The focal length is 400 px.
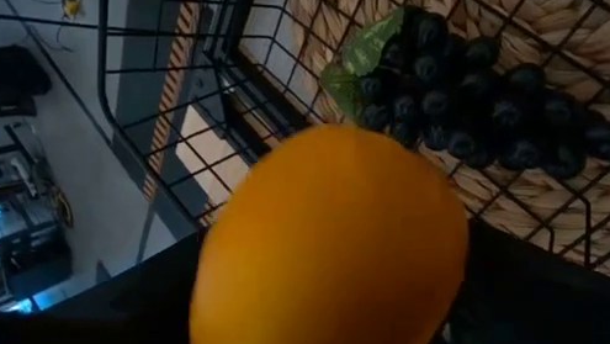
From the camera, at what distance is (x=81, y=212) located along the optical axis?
356.4 centimetres

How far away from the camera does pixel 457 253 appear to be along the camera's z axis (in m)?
0.075

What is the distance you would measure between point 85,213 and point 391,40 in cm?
385.8

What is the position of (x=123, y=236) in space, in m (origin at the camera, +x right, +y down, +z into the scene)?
(-1.374, 0.487, 3.073)

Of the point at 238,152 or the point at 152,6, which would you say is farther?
the point at 152,6

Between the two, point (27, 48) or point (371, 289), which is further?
point (27, 48)

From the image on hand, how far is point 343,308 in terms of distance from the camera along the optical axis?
0.065 meters

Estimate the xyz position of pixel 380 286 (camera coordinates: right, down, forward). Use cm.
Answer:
(1.3, 1.9, 6.7)

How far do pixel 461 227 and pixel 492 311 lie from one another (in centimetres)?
2.8

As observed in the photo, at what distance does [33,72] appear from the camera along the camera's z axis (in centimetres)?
307.1

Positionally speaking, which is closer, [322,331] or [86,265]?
[322,331]

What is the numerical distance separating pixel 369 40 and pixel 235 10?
172mm

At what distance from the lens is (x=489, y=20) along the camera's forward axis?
20.7cm

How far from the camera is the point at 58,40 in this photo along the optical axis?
277.1 centimetres

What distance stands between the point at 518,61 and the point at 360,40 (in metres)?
0.083

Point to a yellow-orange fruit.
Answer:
(329, 259)

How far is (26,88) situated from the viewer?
119.33 inches

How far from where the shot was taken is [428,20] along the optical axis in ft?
0.619
